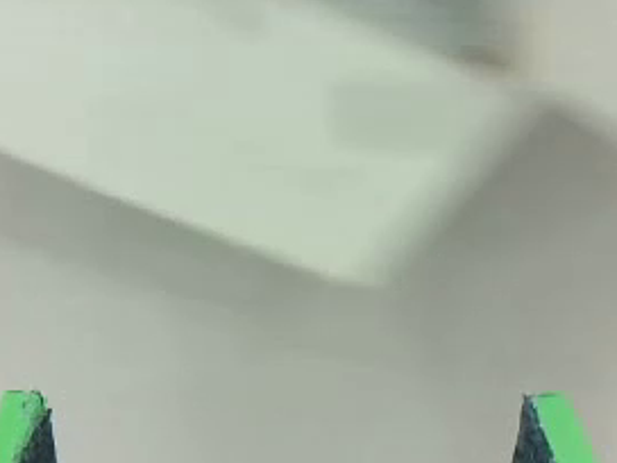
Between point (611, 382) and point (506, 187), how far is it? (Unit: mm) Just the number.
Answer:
125
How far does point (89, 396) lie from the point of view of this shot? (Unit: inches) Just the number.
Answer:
17
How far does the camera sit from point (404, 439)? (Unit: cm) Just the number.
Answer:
43
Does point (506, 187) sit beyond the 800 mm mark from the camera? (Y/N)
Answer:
N
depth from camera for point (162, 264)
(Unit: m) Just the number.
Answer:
0.41
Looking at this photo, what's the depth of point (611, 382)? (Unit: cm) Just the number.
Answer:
42
